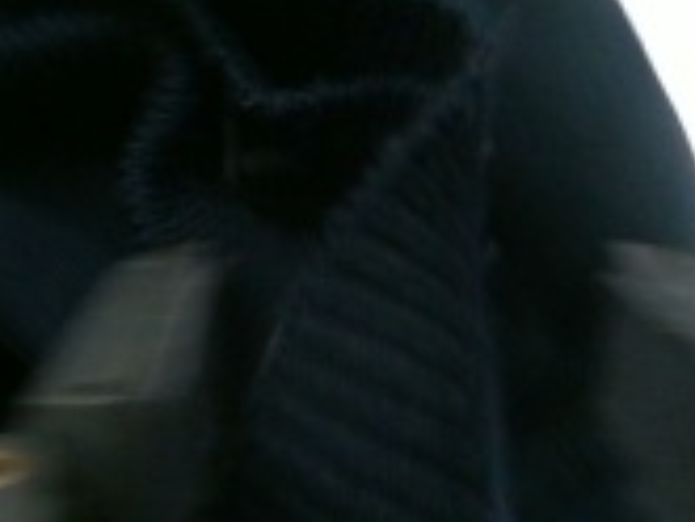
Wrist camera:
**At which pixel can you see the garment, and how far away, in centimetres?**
330,115, 11.5 cm

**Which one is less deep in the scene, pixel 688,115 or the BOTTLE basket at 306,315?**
no BOTTLE basket visible

